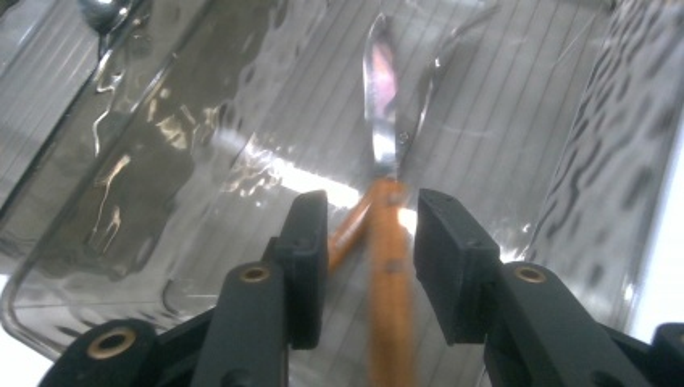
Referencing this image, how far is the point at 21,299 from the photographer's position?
10.1 centimetres

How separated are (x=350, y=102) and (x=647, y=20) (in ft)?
0.436

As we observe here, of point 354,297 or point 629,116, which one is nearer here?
point 629,116

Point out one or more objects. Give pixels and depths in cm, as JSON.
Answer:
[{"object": "wooden-handled knife", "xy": [384, 212], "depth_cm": 15.4}]

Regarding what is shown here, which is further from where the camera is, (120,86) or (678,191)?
(120,86)

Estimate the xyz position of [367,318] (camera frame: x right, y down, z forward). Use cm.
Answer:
(1.2, 5.7, 16.1)

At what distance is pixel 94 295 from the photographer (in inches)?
5.04

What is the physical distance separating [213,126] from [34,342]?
0.096 meters

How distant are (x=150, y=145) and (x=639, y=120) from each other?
169 millimetres

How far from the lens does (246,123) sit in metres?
0.177

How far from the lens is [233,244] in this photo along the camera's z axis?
17.6 cm

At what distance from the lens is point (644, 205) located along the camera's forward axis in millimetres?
96

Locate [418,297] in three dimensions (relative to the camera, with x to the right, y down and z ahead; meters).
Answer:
(0.036, 0.048, 0.162)

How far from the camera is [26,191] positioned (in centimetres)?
11.2

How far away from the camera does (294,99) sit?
7.65 inches

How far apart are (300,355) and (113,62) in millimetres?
140

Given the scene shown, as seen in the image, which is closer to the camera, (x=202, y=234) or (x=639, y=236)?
(x=639, y=236)

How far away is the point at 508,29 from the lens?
196 mm
